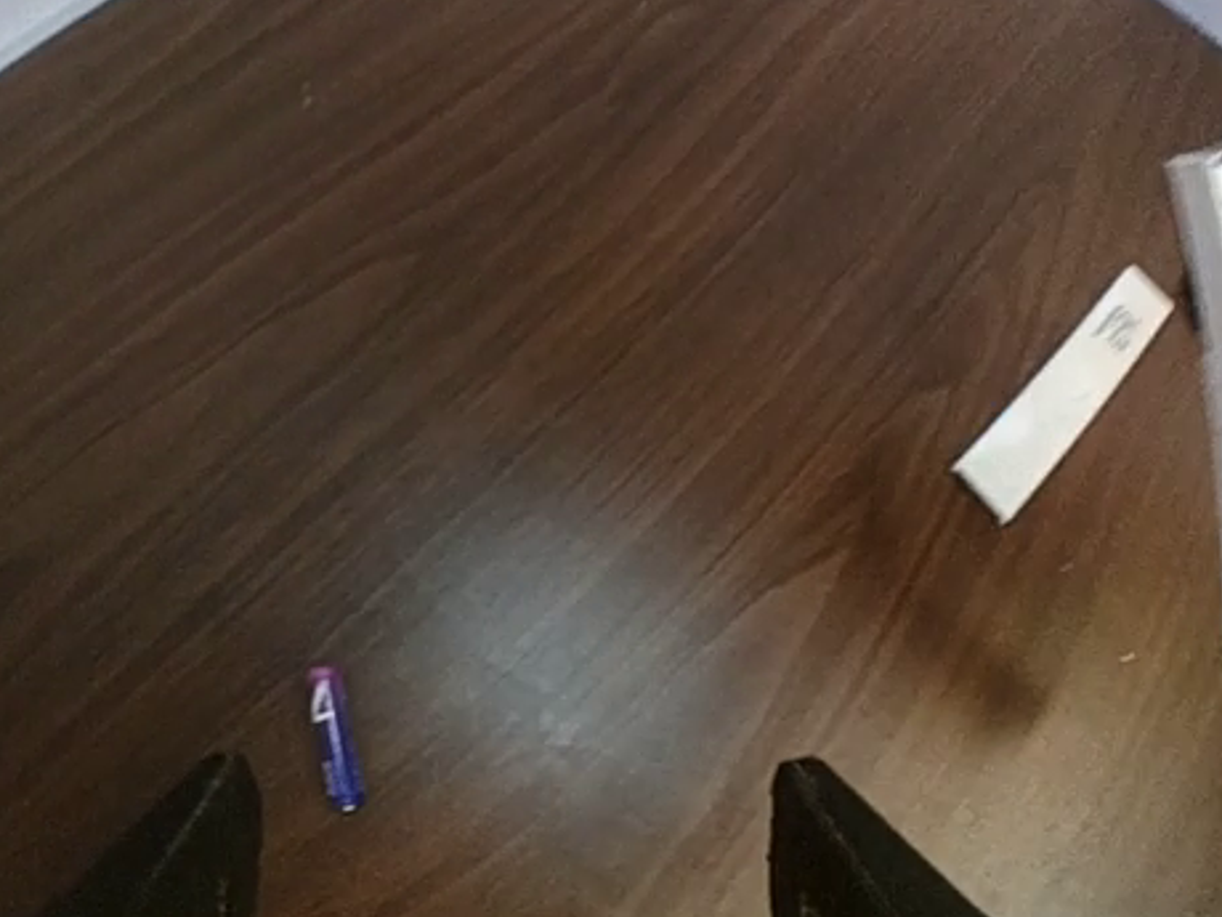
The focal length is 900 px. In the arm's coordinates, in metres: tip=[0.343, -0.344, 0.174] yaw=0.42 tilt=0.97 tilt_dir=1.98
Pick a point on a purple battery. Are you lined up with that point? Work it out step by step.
Purple battery: pixel (330, 716)
Going straight down, the gripper lands at: (501, 825)
Offset right in the picture ≈ -0.051 m
Offset up in the picture ≈ 0.031 m
Picture right, in the arm's axes = (cos(yaw), sin(yaw)) = (cos(0.42), sin(0.42)) = (0.913, 0.408)
Picture up, in the arm's axes = (-sin(yaw), cos(yaw)) = (-0.408, 0.913)
Move = offset right · picture right + offset up · picture up = -0.051 · (0.913, 0.408) + 0.031 · (-0.408, 0.913) = (-0.059, 0.007) m
Goal = tip + move = (0.343, -0.344) + (-0.059, 0.007) = (0.284, -0.337) m
Distance to move = √((-0.059)² + 0.007²) = 0.059 m
Lined up (within 0.02 m)? 0.059 ≥ 0.02, so no
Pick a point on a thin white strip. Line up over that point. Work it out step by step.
Thin white strip: pixel (1040, 429)
Going straight down, the gripper lands at: (501, 825)
Offset right in the picture ≈ 0.203 m
Offset up in the picture ≈ 0.126 m
Picture right, in the arm's axes = (cos(yaw), sin(yaw)) = (cos(0.42), sin(0.42)) = (0.913, 0.408)
Picture up, in the arm's axes = (-sin(yaw), cos(yaw)) = (-0.408, 0.913)
Move = offset right · picture right + offset up · picture up = 0.203 · (0.913, 0.408) + 0.126 · (-0.408, 0.913) = (0.134, 0.198) m
Goal = tip + move = (0.343, -0.344) + (0.134, 0.198) = (0.477, -0.146) m
Distance to move = √(0.134² + 0.198²) = 0.239 m
Lined up to begin with (within 0.02 m)? 0.239 ≥ 0.02, so no
